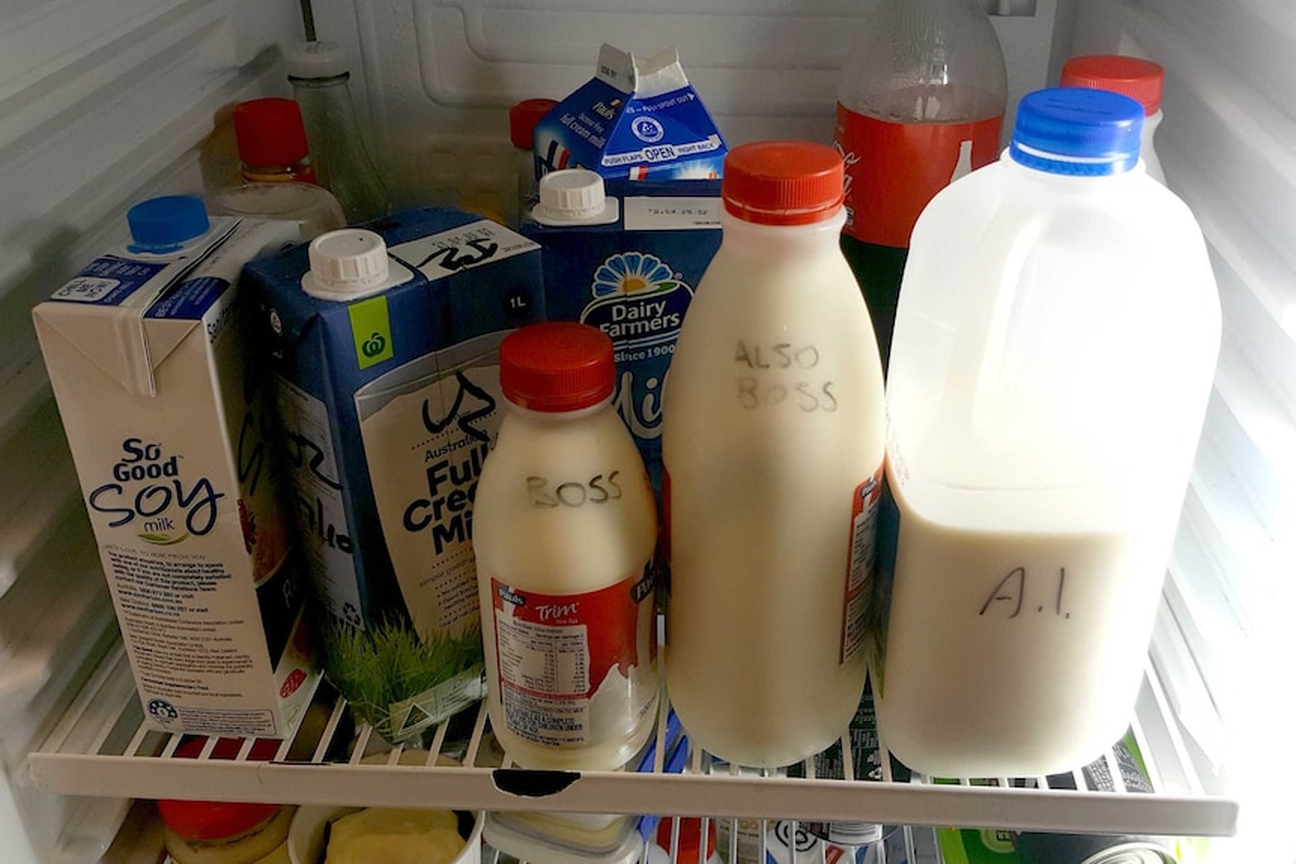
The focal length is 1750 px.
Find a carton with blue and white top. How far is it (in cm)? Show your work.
Location: (632, 123)
Opposite edges: (535, 126), (714, 123)
Span in pixels = sqrt((714 - 535)^2 + (126 - 123)^2) = 179 px
Real span ≈ 8.2 cm
Depth = focal length * real span / span in pixels = 1750 * 8.2 / 179 = 80.2 cm
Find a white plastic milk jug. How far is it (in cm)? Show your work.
Location: (1036, 444)
Opposite edges: (988, 774), (1090, 95)
Span in pixels = sqrt((1090 - 988)^2 + (774 - 95)^2) = 687 px
Real span ≈ 25.1 cm
Depth = focal length * real span / span in pixels = 1750 * 25.1 / 687 = 63.9 cm
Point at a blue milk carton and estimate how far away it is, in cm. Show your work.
Location: (396, 439)
Opposite edges: (391, 741), (396, 214)
Span in pixels = sqrt((396 - 391)^2 + (741 - 214)^2) = 527 px
Real span ≈ 21.1 cm
Depth = focal length * real span / span in pixels = 1750 * 21.1 / 527 = 70.1 cm
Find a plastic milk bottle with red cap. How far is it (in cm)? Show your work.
Location: (772, 471)
Opposite edges: (763, 764), (785, 141)
Span in pixels = sqrt((785 - 763)^2 + (764 - 141)^2) = 623 px
Real span ≈ 23.1 cm
Depth = focal length * real span / span in pixels = 1750 * 23.1 / 623 = 64.9 cm
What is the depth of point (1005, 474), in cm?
63.7
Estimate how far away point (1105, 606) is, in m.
0.654
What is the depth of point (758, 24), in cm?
92.7
